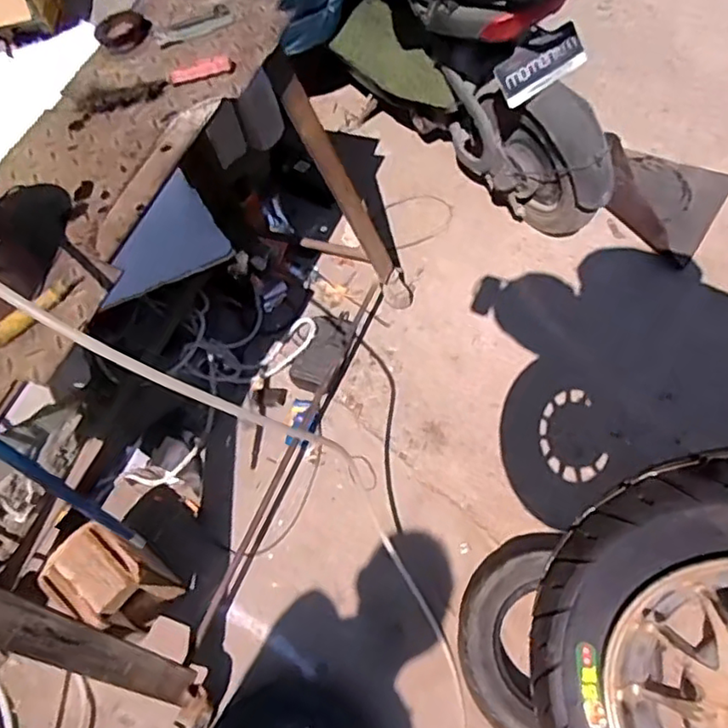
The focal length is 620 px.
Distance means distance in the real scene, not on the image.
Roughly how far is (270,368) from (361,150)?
0.702 meters

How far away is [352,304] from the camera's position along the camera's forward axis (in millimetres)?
1506

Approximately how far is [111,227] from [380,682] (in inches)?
34.98

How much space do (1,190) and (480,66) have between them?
96.3 centimetres

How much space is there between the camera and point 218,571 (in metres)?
1.240

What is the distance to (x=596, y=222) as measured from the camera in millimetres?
1533

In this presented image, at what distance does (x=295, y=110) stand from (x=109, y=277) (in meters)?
0.459

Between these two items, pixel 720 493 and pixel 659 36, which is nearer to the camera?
pixel 720 493

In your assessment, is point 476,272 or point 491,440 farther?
point 476,272

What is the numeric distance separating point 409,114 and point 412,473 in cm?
93.0

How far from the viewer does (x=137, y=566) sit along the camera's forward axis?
3.564 ft

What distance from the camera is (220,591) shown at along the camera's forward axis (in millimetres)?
1216

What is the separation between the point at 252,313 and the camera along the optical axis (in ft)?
4.933

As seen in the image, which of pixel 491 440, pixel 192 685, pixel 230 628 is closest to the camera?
pixel 192 685

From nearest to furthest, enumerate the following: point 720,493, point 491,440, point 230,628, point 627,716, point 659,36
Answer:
point 720,493, point 627,716, point 230,628, point 491,440, point 659,36

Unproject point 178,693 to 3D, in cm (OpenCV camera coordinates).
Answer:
(-30.4, 53.9, 101.6)

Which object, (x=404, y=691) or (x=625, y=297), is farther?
(x=625, y=297)

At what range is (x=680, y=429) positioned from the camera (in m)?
1.250

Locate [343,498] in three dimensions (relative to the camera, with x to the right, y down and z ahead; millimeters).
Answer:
(-43, 276, 1275)

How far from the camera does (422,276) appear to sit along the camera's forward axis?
152.7 centimetres

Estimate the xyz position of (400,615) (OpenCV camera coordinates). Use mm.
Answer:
(68, 473, 1170)

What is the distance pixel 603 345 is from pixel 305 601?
0.827 metres

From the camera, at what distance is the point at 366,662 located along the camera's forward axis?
1138 millimetres
